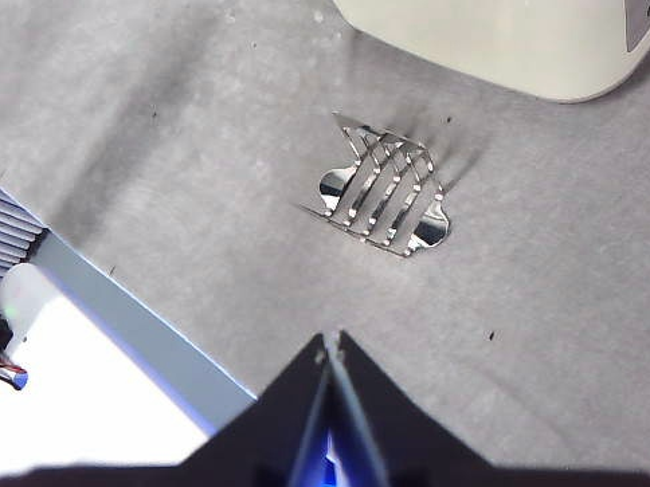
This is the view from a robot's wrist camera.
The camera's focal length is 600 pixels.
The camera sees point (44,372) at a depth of 56.7 cm.
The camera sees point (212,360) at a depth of 48.6 cm.
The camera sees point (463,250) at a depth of 42.1 cm.
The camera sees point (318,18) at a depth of 54.0 cm.
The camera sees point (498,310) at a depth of 39.9 cm.
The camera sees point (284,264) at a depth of 48.2 cm.
